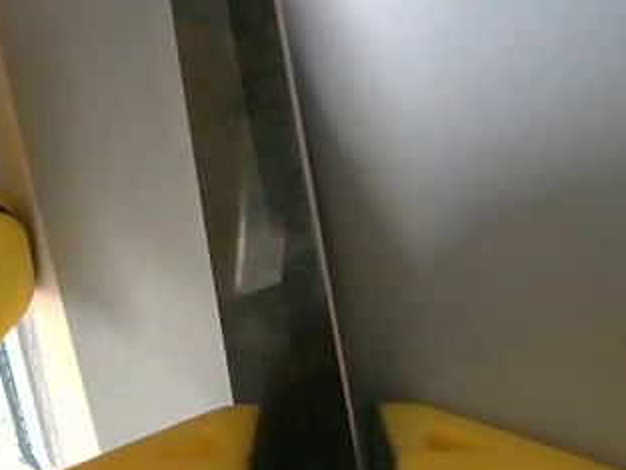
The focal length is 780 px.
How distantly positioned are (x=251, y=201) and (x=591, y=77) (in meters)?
0.046

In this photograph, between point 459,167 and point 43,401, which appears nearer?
point 459,167

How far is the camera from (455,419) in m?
0.085

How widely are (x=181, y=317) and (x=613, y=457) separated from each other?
6.2 centimetres

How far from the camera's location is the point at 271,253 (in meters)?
0.100

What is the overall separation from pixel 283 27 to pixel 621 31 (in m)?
0.038

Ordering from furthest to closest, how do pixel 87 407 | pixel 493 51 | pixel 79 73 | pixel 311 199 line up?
pixel 87 407
pixel 79 73
pixel 311 199
pixel 493 51

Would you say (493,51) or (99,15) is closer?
(493,51)

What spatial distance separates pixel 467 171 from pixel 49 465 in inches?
4.94

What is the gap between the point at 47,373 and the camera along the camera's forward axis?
153mm

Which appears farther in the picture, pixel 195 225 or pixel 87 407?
pixel 87 407

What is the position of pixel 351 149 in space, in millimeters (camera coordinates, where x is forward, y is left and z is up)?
(88, -4, 10)

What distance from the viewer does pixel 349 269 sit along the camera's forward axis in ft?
0.306

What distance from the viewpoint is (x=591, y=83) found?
0.068 metres

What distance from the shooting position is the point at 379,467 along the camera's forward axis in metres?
0.089

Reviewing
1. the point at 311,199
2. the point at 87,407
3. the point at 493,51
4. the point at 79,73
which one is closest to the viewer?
the point at 493,51

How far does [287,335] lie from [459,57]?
0.144 feet

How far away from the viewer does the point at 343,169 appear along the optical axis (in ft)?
0.292

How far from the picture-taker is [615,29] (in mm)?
66

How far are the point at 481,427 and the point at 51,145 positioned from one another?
0.081m

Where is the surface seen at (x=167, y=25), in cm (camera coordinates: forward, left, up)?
(9.9, 1.9, 2.7)

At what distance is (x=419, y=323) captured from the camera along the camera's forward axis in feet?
0.292

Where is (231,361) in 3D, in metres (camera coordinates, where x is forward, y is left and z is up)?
(0.111, 0.011, -0.017)
